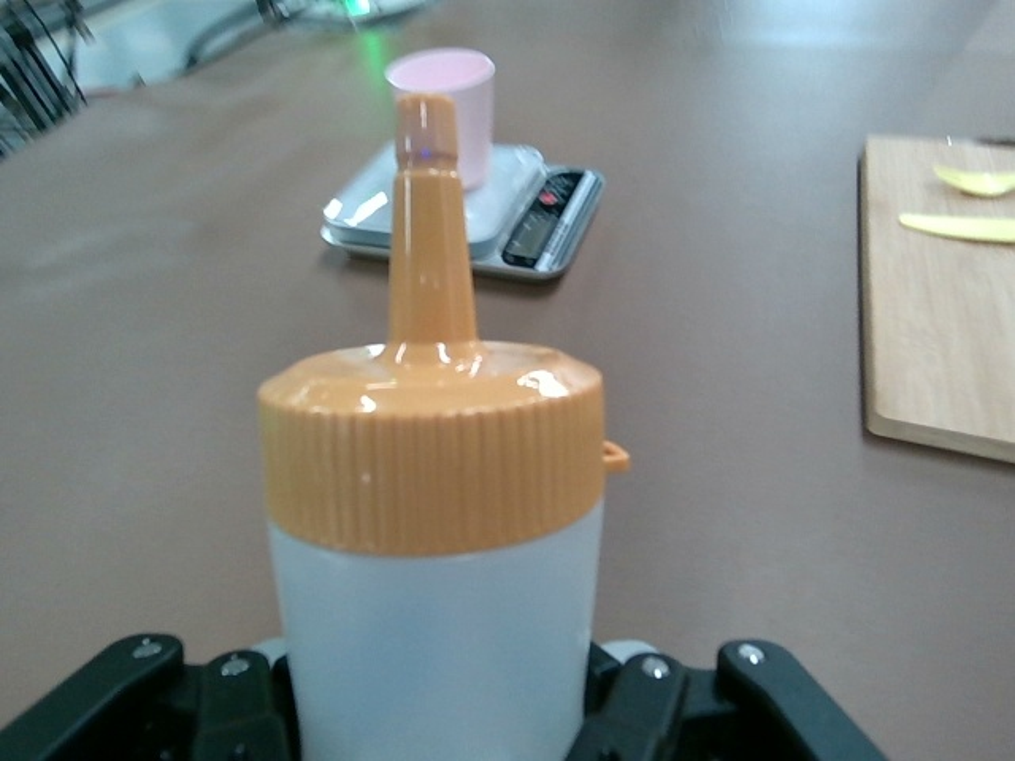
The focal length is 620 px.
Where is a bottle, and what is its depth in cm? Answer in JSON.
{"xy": [438, 460], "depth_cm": 8.4}
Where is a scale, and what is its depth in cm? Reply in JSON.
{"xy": [530, 213], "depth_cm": 48.3}
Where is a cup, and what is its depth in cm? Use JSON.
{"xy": [460, 72], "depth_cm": 45.3}
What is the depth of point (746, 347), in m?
0.394
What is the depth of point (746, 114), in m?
0.607
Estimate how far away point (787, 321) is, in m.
0.406
